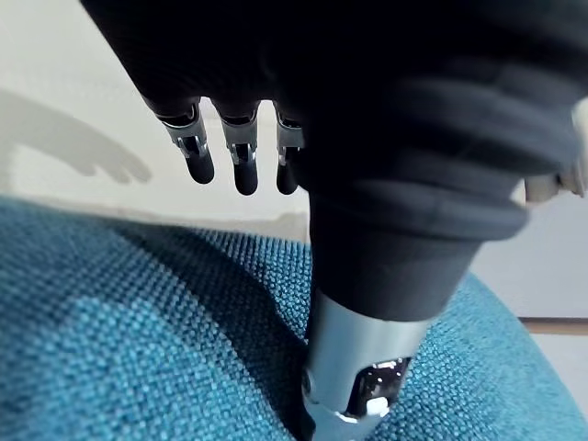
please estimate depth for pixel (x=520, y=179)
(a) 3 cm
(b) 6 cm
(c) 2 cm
b
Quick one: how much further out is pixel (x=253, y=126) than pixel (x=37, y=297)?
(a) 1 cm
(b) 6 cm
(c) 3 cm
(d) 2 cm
b
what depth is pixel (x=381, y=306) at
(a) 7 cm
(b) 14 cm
a
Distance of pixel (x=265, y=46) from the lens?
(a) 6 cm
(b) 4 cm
a
